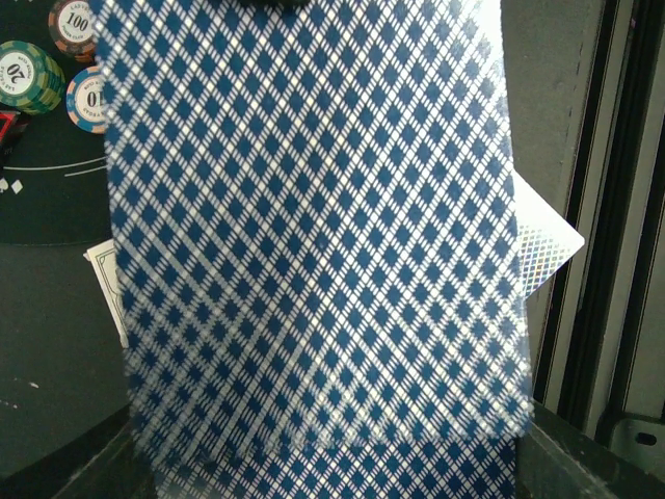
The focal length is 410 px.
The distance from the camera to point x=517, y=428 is 2.6 inches.
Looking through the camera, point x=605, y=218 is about 9.4 inches away.
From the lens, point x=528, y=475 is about 2.7 inches away.
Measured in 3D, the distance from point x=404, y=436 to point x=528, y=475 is 0.9 inches.
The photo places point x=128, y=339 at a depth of 2.5 inches.
